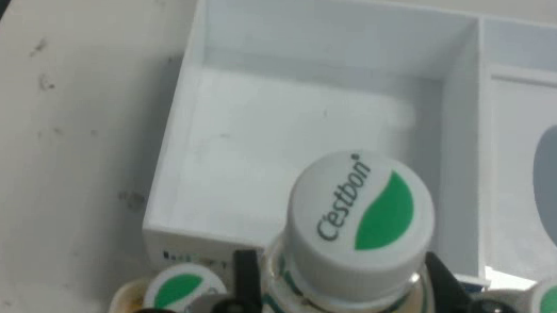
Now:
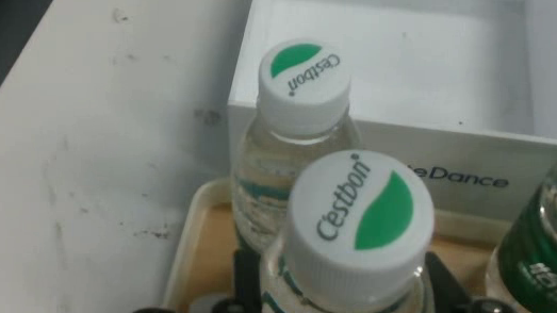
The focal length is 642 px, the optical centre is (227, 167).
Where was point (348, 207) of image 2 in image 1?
moved
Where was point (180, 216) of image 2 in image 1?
[101, 311]
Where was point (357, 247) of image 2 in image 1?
moved
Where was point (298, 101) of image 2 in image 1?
out of view
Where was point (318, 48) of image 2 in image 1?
[199, 280]
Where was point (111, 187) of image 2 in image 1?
[34, 278]
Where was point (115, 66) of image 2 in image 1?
[41, 141]
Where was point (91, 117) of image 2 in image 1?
[15, 199]
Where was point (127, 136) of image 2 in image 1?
[51, 221]
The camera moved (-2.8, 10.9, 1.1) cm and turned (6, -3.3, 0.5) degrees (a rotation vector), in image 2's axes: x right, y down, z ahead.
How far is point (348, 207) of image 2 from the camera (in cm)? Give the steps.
Same point in image 1: it moved, so can't triangulate
Estimated depth ≈ 14.7 cm
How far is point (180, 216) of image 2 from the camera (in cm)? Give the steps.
Same point in image 1: (101, 311)
Lens distortion: small
Corrected for the turn = (101, 311) rotated by (-6, 3.3, -0.5) degrees = (137, 383)
Disparity in y = 383 - 216 = 167 px
Pixels from centre = 383 - 167 = 216 px
Depth = (focal length × move down - pixels from centre × move ahead) / disparity = (642 × 10.9 - 216 × 1.1) / 167 = (6997.8 - 237.6) / 167 = 6760.2 / 167 = 40.5 cm
